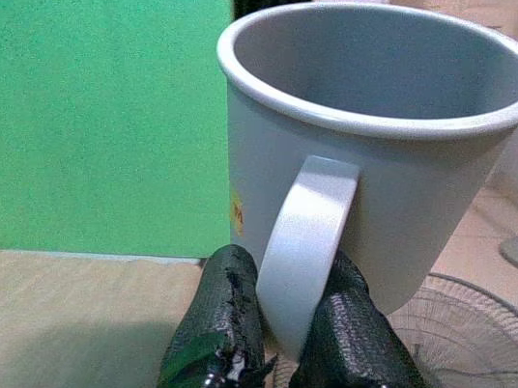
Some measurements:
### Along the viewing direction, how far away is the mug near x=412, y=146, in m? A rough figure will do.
0.08 metres or so.

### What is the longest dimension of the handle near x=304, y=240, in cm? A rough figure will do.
around 4 centimetres

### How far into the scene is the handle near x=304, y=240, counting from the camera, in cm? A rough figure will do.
It's roughly 7 centimetres from the lens.

